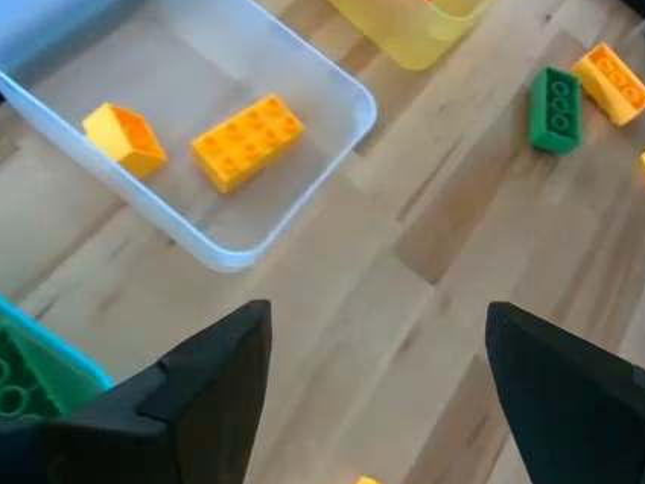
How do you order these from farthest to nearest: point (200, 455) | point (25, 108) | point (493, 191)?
point (493, 191)
point (25, 108)
point (200, 455)

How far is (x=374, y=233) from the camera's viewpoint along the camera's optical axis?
1.062 ft

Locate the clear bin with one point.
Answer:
(181, 107)

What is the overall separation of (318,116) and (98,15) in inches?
5.94

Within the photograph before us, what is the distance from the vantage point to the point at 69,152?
0.288 meters

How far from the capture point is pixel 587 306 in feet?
1.126

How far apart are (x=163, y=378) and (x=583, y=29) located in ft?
1.671

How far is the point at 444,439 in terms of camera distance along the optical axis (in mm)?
289

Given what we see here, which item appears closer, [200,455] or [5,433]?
[5,433]

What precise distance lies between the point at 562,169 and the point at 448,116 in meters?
0.102

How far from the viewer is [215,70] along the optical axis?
0.334 metres

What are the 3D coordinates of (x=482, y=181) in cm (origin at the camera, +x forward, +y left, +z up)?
(35.8, -11.9, 4.4)

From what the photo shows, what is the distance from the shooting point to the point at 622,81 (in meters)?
0.401

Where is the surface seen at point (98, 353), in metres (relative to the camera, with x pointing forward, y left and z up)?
(0.263, 0.117, -0.059)

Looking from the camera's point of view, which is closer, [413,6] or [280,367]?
[280,367]

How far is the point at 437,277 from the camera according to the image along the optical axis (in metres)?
0.323

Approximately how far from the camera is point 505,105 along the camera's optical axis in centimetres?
39.0

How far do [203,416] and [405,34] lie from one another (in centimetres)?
34.2
